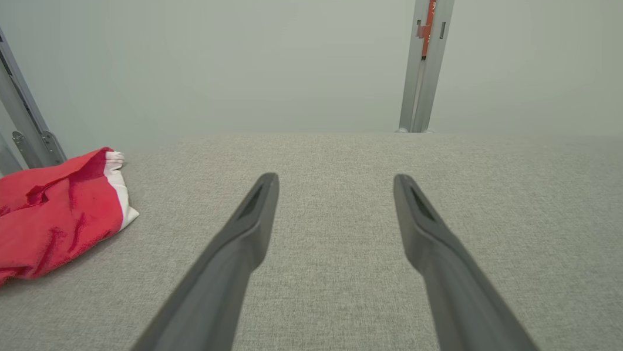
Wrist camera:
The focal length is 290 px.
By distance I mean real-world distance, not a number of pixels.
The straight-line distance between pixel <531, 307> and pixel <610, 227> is 14.3cm.
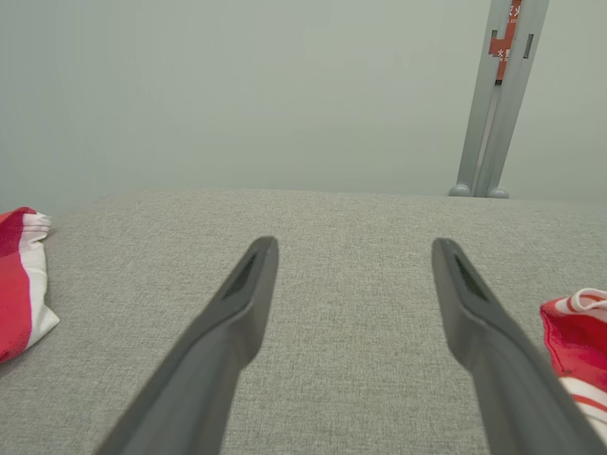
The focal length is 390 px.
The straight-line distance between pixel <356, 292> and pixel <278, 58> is 47.9cm.
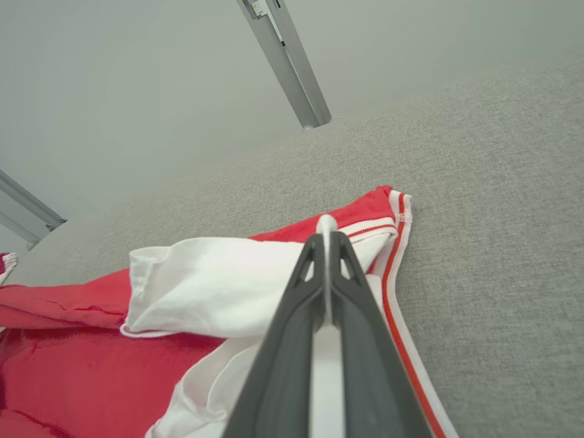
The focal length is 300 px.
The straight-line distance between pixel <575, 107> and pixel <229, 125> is 65.2cm.
